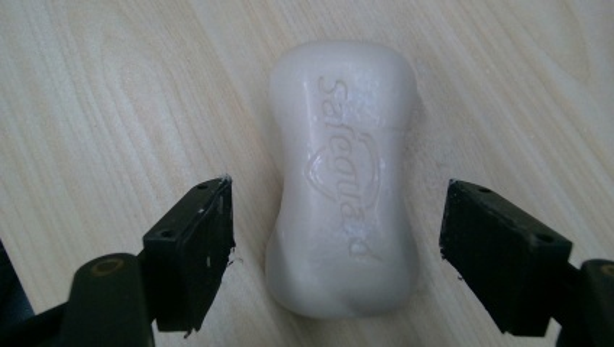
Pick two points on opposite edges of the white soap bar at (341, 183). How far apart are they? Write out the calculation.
True span ≈ 8.8 cm
Edges: (341, 41), (341, 317)
Span in pixels = 317 − 41 = 276 px
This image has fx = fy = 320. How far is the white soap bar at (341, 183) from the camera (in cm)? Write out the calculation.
Depth = focal length × true span / span in pixels = 320 × 8.8 / 276 = 10.2 cm
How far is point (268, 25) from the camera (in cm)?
12.9
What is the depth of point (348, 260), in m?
0.093
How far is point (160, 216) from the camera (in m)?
0.123
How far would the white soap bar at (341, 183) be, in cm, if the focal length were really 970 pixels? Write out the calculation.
Depth = focal length × true span / span in pixels = 970 × 8.8 / 276 = 30.9 cm
